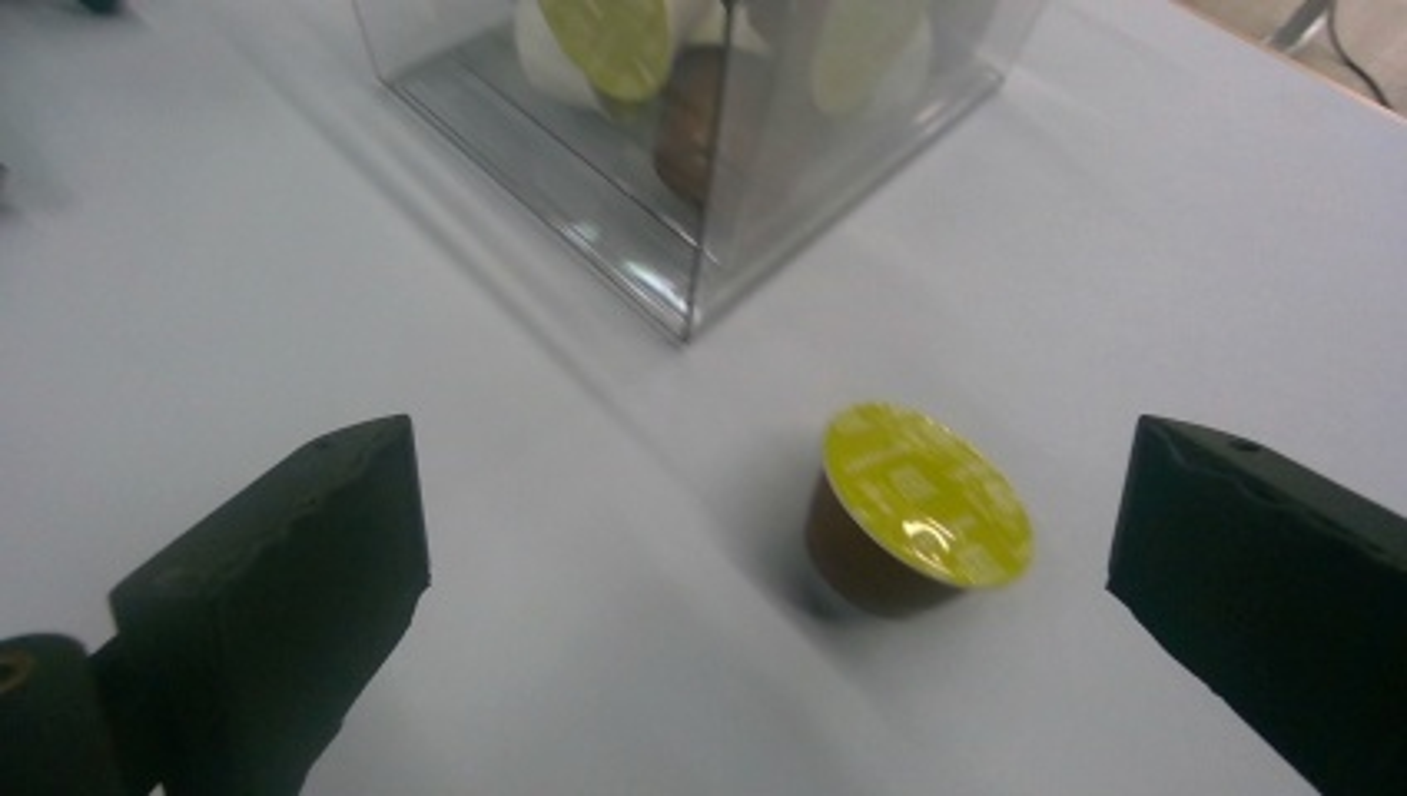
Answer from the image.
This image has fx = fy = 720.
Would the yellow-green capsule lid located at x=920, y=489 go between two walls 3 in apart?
yes

